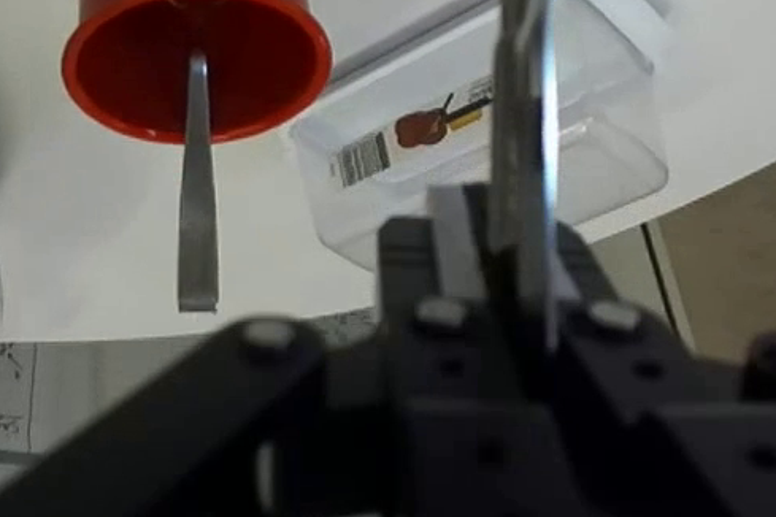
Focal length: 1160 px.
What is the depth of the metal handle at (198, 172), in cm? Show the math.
Real size ≈ 9.2 cm
Opposite edges: (198, 59), (198, 311)
Size in the image = 311 − 59 = 252 px
Depth = focal length × real size / size in the image = 1160 × 9.2 / 252 = 42.3 cm
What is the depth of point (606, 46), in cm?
46.7
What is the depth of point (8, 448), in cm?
138.2
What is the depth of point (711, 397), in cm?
11.6
